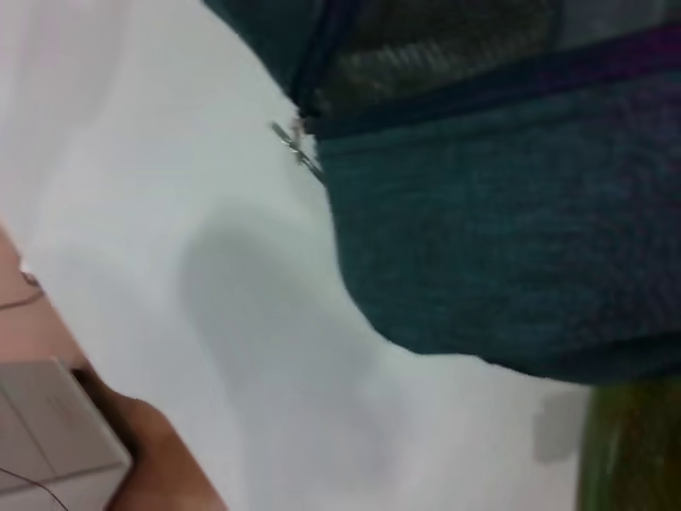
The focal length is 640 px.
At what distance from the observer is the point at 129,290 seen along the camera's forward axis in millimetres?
442

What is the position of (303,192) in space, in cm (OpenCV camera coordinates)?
(-2.6, -3.8, 37.5)

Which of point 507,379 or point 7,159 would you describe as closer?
point 507,379

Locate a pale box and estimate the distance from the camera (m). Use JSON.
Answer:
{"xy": [48, 427], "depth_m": 1.321}

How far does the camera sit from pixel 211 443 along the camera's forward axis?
1.317 feet

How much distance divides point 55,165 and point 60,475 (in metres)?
0.947

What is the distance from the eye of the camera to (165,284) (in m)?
0.425

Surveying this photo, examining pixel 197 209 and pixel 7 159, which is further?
pixel 7 159

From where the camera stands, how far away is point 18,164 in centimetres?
51.3

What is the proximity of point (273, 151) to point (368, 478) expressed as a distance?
0.640 feet

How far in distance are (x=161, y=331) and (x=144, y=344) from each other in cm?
1.9

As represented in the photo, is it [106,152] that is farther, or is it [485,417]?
[106,152]

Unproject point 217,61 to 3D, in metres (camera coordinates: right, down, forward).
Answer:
(-0.082, -0.124, 0.409)

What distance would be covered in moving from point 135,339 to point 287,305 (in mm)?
126

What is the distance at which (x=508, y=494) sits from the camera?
31.7cm

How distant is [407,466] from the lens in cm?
34.3

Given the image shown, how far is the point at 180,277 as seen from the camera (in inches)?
16.50

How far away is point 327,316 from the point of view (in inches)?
14.43
